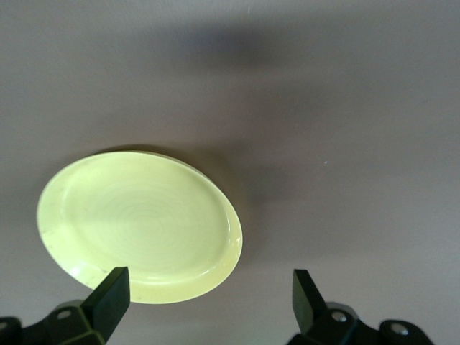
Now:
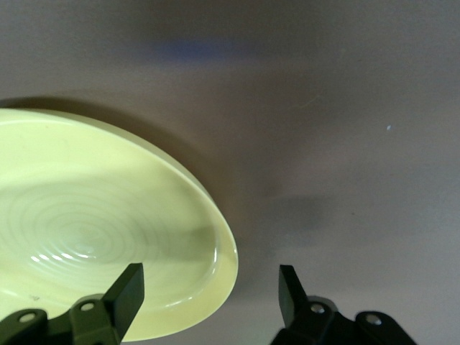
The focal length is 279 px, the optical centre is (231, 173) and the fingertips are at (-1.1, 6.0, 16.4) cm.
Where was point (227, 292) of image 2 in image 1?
[233, 266]
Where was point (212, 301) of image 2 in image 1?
[224, 272]
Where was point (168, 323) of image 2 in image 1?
[195, 289]
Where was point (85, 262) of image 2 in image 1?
[142, 244]
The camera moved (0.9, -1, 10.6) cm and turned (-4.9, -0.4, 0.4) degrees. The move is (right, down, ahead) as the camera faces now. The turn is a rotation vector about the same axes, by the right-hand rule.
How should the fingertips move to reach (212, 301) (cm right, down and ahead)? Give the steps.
Same point in image 1: (224, 272)
Lens distortion: small
With the camera's turn undone = (224, 272) rotated by (4.9, 0.4, -0.4) degrees = (227, 246)
Parallax in y = 246 − 301 = -55 px
Pixels from centre = 246 − 173 = 73 px
Depth = (focal length × move down − pixels from centre × move ahead) / parallax = (279 × (-1) − 73 × 10.6) / (-55) = (-279 − 773.8) / (-55) = -1052.8 / (-55) = 19.1 cm
Right of the camera = (x − centre x) × depth / focal length = (212 − 231) × 19.1 / 279 = -1.3 cm
Down from the camera = (y − centre y) × depth / focal length = (301 − 173) × 19.1 / 279 = 8.8 cm
From the fingertips = (right, down, depth) − fingertips = (-1.3, 8.8, 19.1) − (-1.1, 6.0, 16.4) = (-0.2, 2.8, 2.7) cm
Would the fingertips close on that exact spot? no
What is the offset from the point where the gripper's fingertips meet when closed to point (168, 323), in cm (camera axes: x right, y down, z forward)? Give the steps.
Same point in image 1: (195, 289)
Lens distortion: small
With the camera's turn undone = (195, 289) rotated by (4.9, 0.4, -0.4) degrees = (199, 262)
Parallax in y = 262 − 323 = -61 px
Pixels from centre = 262 − 173 = 89 px
Depth = (focal length × move down − pixels from centre × move ahead) / parallax = (279 × (-1) − 89 × 10.6) / (-61) = (-279 − 943.4) / (-61) = -1222.4 / (-61) = 20.0 cm
Right of the camera = (x − centre x) × depth / focal length = (168 − 231) × 20.0 / 279 = -4.5 cm
Down from the camera = (y − centre y) × depth / focal length = (323 − 173) × 20.0 / 279 = 10.8 cm
From the fingertips = (right, down, depth) − fingertips = (-4.5, 10.8, 20.0) − (-1.1, 6.0, 16.4) = (-3.4, 4.8, 3.6) cm
Would the fingertips close on that exact spot? no
